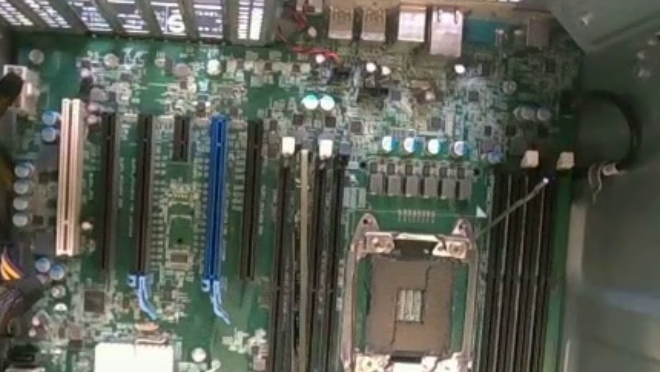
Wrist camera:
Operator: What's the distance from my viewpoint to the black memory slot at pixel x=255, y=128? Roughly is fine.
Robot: 334 millimetres
